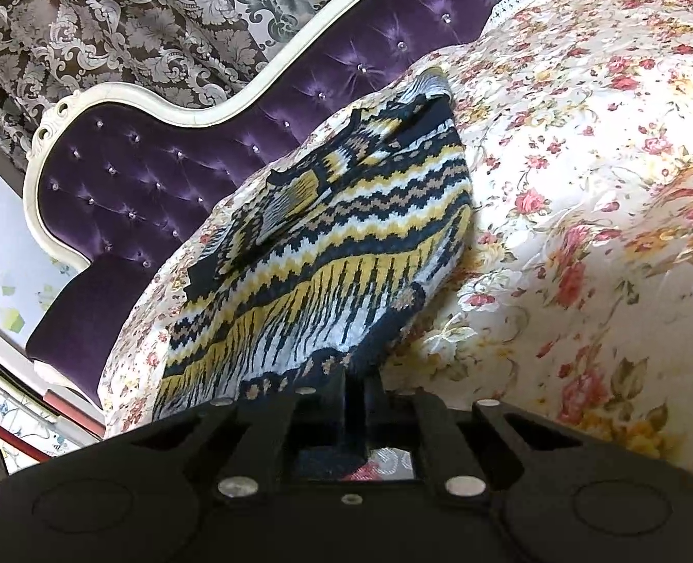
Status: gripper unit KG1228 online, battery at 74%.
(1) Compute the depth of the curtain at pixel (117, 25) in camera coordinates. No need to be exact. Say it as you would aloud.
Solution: Five hundred fifty-eight millimetres
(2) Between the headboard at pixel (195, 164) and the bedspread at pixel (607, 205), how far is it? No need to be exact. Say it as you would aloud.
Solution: Seven hundred eighty-eight millimetres
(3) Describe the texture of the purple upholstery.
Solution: tufted, with shiny buttons
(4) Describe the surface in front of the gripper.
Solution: It is a bed with a floral cover.
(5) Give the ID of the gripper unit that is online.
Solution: KG1228
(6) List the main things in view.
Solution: knitted garment, bedspread, headboard, curtain, gripper
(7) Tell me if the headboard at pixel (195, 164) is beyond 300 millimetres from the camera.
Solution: Yes
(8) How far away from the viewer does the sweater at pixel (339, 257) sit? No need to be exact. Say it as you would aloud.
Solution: Two hundred seventy-two millimetres
